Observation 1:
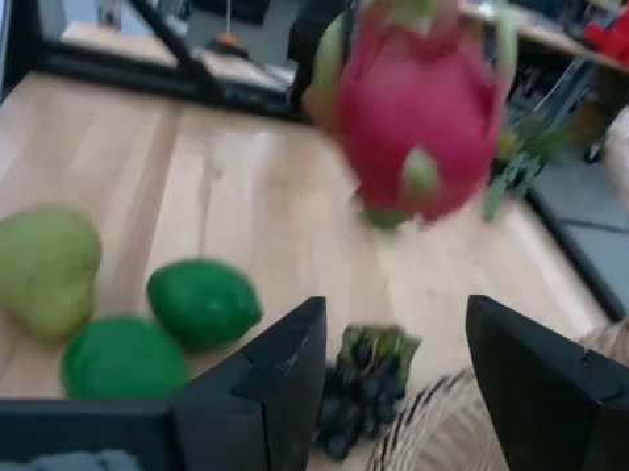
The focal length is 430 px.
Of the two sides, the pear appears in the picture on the left.
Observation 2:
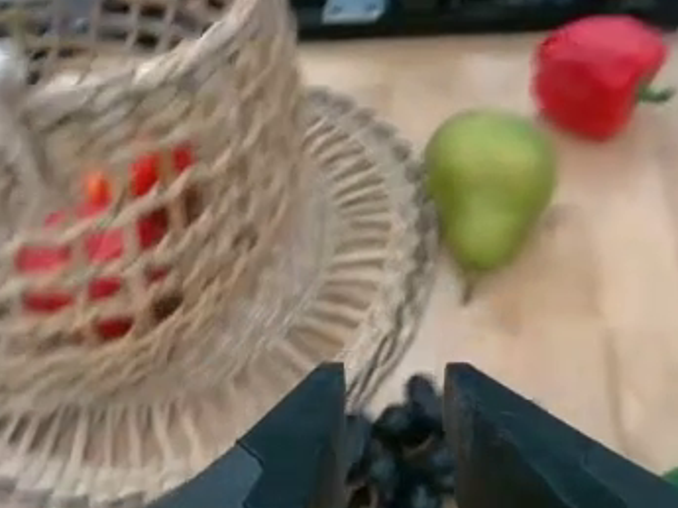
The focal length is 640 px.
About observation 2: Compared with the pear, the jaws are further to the left in the image.
